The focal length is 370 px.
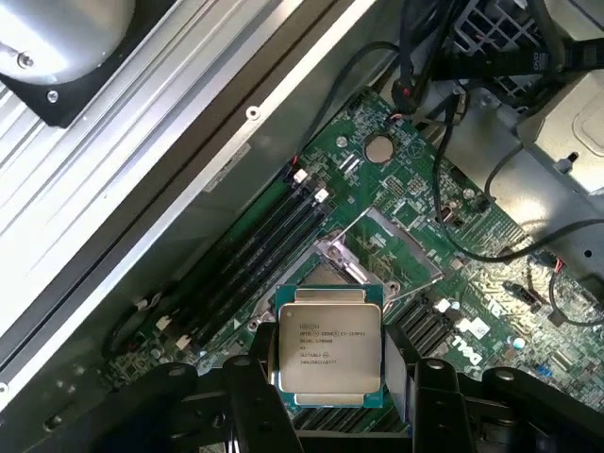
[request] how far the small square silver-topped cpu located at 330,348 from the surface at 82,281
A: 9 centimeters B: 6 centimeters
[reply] A
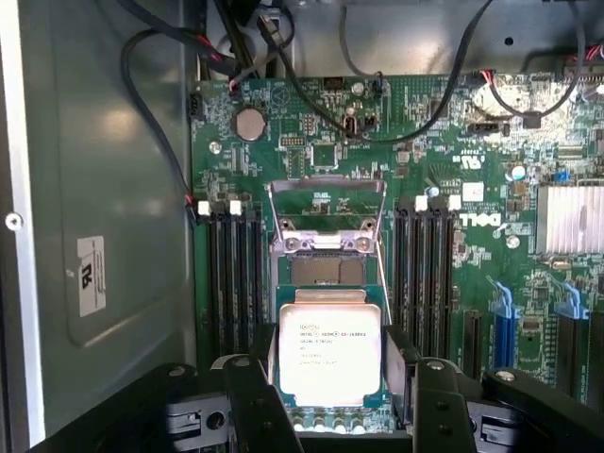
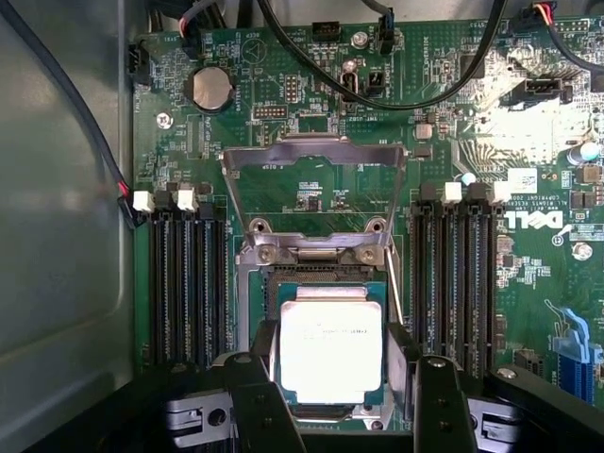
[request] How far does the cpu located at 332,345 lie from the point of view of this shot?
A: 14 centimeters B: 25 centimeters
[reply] A
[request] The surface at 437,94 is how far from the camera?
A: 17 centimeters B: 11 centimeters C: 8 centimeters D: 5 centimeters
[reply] A
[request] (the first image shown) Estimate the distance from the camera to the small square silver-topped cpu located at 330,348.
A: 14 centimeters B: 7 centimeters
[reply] A
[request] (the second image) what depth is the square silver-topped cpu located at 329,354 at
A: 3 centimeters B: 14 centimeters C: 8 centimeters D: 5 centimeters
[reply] B
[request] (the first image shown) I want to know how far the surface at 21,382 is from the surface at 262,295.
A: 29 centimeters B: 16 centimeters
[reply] B
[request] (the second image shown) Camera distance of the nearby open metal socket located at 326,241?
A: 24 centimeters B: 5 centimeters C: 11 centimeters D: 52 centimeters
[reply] A
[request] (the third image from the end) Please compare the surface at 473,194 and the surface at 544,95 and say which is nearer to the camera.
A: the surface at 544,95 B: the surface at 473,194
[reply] A
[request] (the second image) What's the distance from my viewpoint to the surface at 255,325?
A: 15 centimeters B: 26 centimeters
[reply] B
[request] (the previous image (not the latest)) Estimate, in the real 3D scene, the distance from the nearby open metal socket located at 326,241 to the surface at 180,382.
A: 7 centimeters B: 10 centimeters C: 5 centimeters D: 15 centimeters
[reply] D
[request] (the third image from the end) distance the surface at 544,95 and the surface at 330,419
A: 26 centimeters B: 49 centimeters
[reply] A
